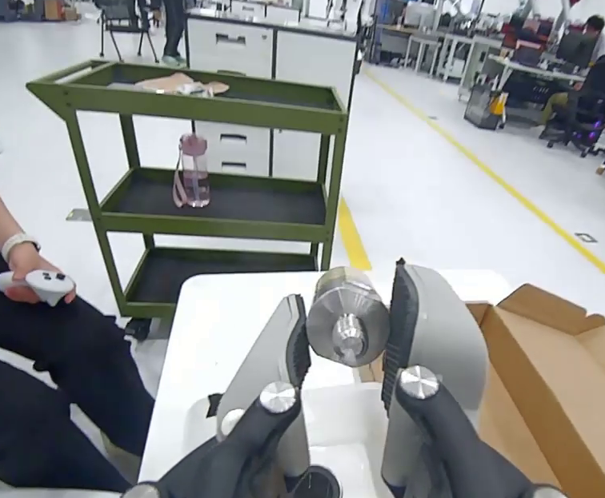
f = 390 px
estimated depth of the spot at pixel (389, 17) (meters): 5.5
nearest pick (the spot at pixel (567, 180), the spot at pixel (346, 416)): spot at pixel (346, 416)
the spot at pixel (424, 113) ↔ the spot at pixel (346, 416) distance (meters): 4.2
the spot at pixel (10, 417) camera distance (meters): 0.6
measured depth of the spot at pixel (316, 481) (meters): 0.3
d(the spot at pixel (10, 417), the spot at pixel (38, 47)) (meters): 5.3
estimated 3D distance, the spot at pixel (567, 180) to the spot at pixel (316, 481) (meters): 3.4
